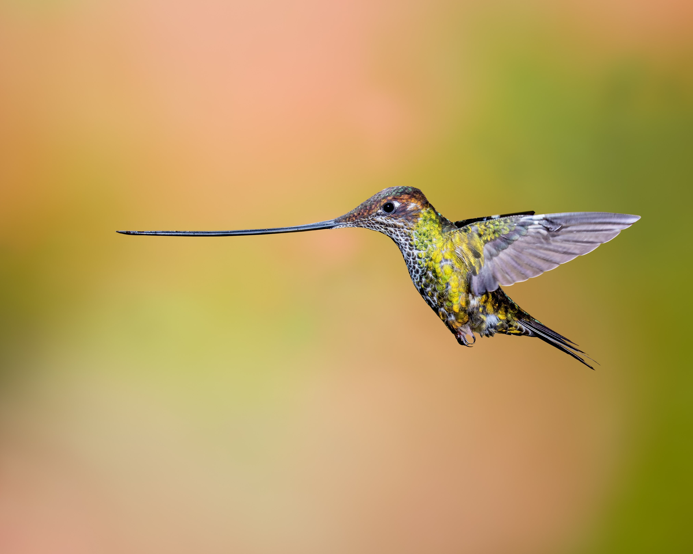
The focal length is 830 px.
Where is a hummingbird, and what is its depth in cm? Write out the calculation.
Position in the image: (466, 257)
Edges: (121, 232), (637, 219)
Span in the image = sqrt((637 - 121)**2 + (232 - 219)**2) = 516 px
True span ~ 20.5 cm
Depth = focal length * true span / span in the image = 830 * 20.5 / 516 = 33.0 cm
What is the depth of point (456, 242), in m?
0.335
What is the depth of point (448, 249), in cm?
33.3
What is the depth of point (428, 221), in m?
0.331
